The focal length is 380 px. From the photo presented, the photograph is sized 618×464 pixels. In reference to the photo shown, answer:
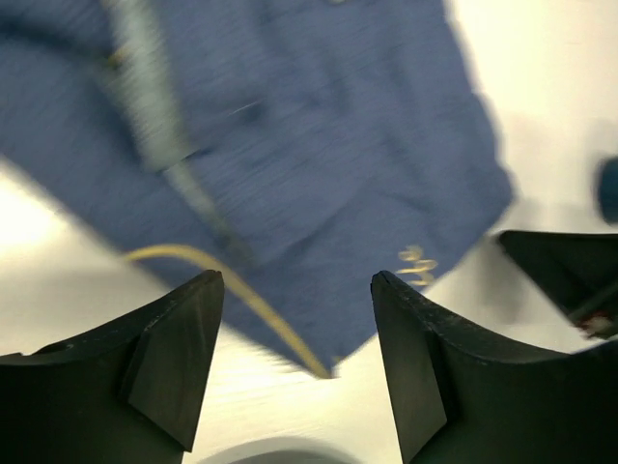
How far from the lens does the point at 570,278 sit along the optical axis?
264mm

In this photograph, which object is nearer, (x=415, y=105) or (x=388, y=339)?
(x=388, y=339)

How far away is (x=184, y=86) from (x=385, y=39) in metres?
0.151

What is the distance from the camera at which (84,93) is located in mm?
177

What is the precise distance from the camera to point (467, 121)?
31.4 cm

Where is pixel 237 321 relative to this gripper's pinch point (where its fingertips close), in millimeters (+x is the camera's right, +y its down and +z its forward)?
(-37, 32, 66)

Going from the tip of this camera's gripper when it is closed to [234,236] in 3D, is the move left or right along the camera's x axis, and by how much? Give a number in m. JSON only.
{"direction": "left", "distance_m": 0.038}

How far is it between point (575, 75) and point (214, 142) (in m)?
0.419

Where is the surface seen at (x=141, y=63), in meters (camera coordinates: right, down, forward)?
(-0.086, -0.088, 0.189)

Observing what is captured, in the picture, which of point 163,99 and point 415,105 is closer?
point 163,99

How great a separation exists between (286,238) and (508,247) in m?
0.181

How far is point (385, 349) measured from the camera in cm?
13.2

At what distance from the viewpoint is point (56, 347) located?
0.260ft

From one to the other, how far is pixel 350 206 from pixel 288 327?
0.287 feet

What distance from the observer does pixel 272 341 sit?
0.228 m

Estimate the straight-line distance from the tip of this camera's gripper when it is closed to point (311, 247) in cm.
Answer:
8.8

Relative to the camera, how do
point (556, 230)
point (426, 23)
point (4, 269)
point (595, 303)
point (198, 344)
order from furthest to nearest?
point (556, 230)
point (426, 23)
point (595, 303)
point (4, 269)
point (198, 344)

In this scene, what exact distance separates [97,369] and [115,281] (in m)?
0.130

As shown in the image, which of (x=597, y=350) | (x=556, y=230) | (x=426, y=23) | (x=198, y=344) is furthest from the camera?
(x=556, y=230)

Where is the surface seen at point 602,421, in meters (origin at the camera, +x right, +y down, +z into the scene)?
(0.030, 0.019, 0.039)

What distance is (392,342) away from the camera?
0.121m

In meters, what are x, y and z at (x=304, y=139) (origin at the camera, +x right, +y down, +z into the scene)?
(-0.004, -0.061, 0.234)

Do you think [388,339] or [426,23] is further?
[426,23]

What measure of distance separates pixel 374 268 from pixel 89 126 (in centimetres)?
18.5

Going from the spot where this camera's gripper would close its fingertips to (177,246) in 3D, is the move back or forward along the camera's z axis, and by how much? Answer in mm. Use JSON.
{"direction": "forward", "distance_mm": 44}

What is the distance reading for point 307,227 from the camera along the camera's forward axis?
235 mm

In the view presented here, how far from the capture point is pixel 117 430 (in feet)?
0.238
